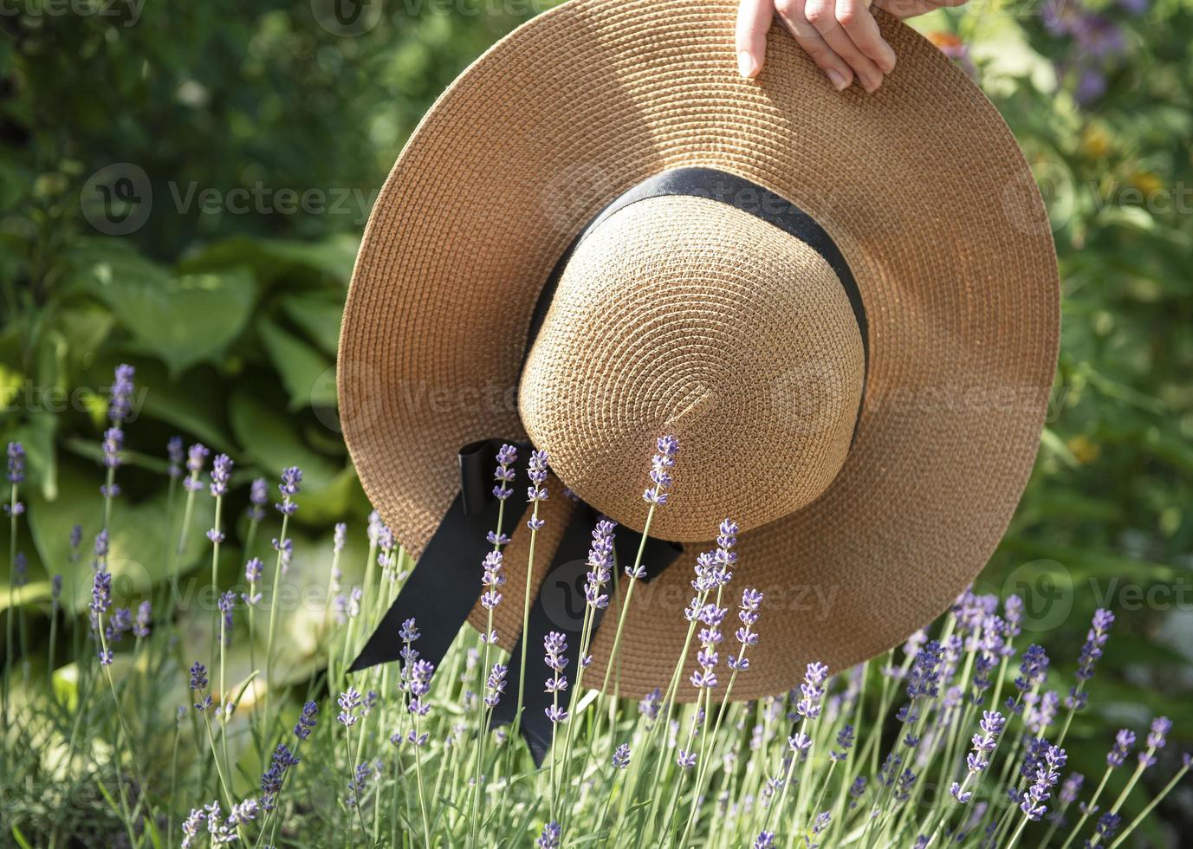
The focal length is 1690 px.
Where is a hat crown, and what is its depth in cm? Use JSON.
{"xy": [696, 367], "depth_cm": 84.0}
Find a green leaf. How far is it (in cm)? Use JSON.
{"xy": [171, 306], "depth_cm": 136.2}
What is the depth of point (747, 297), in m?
0.83
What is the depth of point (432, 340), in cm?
91.9
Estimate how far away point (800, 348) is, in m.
0.84
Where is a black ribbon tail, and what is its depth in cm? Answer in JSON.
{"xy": [565, 620], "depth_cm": 92.6}
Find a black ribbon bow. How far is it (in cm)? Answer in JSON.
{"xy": [463, 588], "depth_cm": 91.0}
